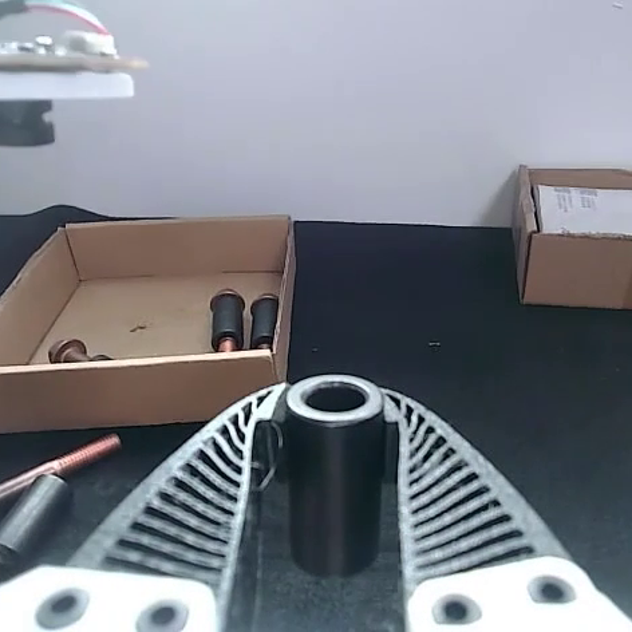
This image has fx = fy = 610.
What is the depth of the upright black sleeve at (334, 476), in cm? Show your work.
Physical size ~ 4.2 cm
Edges: (334, 375), (334, 576)
Size in pixels = 576 - 375 = 201 px
Depth = focal length * physical size / size in pixels = 610 * 4.2 / 201 = 12.7 cm
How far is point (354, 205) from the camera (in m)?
0.498
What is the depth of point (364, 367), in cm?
35.4
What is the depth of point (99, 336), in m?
0.381
